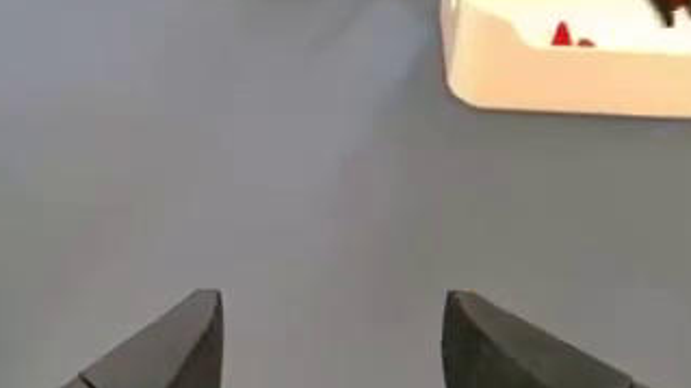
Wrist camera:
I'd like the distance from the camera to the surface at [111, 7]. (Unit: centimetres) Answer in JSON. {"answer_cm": 51.7}
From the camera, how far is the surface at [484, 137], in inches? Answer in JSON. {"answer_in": 17.9}
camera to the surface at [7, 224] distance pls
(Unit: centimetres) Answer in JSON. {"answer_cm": 38.1}
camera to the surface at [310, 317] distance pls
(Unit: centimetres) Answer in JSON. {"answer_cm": 36.0}
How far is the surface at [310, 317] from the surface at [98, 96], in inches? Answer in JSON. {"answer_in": 8.5}
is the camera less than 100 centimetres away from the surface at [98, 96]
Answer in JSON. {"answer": true}
